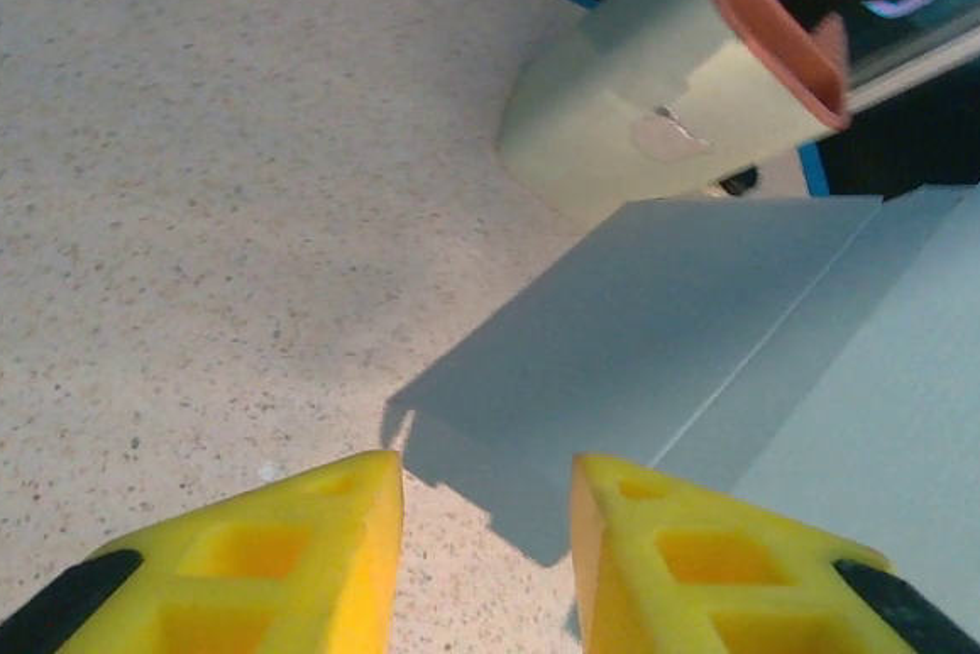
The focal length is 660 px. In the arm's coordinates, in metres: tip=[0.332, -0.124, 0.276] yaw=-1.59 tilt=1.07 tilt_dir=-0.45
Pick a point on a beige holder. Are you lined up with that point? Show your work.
Beige holder: at (647, 95)
Where the gripper would land if lowered vertically: (125, 536)
Gap right in the image: about 0.211 m
Gap up in the image: about 0.250 m
Image right, in the arm's axes = (cos(yaw), sin(yaw)) = (cos(-1.59), sin(-1.59)) = (-0.019, -1.000)
Image up, in the arm's axes = (-sin(yaw), cos(yaw)) = (1.000, -0.019)
Move = gap right * image right + gap up * image up = 0.211 * (-0.019, -1.000) + 0.250 * (1.000, -0.019) = (0.246, -0.216) m
Target = tip + move = (0.332, -0.124) + (0.246, -0.216) = (0.578, -0.340) m
Length of the move = sqrt(0.246^2 + (-0.216)^2) = 0.327 m
Lined up (within 0.02 m)? 0.327 >= 0.02, so no
